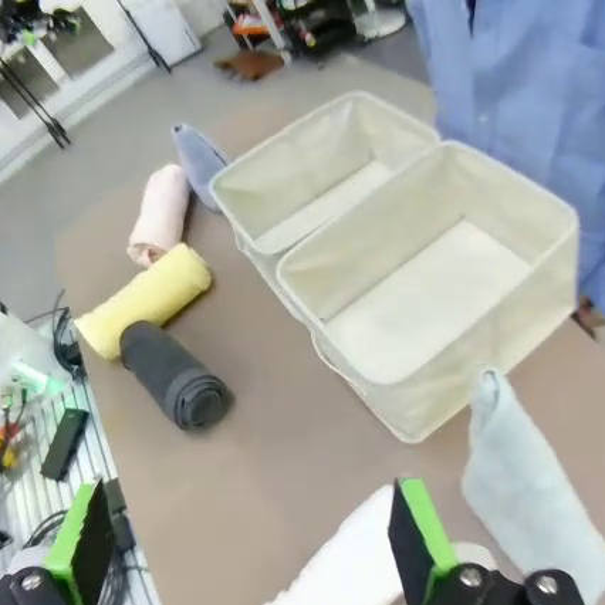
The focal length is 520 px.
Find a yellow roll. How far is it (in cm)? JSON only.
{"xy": [161, 290], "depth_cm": 77.0}
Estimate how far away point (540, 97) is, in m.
0.481
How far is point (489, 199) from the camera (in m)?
0.568
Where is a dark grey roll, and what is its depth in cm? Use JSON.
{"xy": [186, 391], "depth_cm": 62.7}
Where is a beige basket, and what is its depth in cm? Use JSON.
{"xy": [439, 283], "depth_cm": 62.8}
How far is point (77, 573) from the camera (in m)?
0.107
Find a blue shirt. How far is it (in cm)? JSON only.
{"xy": [571, 91], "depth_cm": 43.5}
